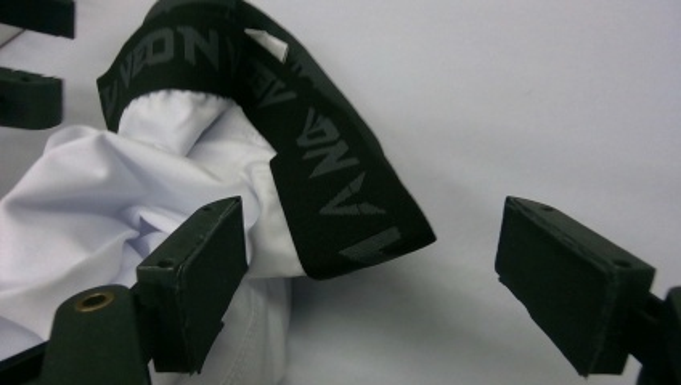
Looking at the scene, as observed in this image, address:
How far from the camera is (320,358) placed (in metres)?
0.129

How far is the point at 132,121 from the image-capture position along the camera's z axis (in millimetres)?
143

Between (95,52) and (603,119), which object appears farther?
(95,52)

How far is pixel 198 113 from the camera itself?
14.4cm

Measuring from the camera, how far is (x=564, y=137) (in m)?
0.168

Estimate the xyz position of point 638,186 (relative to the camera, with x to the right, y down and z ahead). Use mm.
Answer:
(129, -2, 149)

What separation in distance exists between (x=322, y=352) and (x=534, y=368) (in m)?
0.074

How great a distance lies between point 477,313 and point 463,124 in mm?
96

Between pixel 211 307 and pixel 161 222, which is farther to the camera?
pixel 161 222

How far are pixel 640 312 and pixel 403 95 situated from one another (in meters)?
0.156

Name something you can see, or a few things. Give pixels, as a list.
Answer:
- waistband [322, 161]
- white cloth [103, 217]

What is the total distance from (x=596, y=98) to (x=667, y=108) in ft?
0.098

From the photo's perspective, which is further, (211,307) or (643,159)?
(643,159)

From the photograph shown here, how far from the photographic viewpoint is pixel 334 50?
227 mm

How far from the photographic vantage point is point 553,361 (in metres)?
0.118

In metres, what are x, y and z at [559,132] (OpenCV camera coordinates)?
(0.108, -0.029, 0.170)

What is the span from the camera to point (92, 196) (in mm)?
93

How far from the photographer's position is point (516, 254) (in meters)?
0.088
